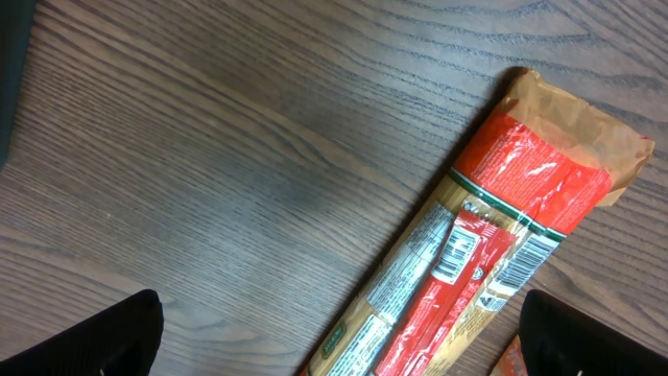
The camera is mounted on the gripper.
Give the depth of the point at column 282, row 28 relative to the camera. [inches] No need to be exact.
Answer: 7
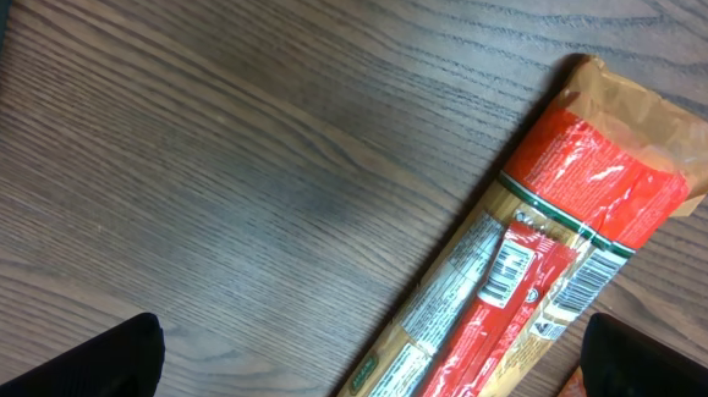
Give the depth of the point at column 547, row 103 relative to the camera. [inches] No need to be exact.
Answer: 8
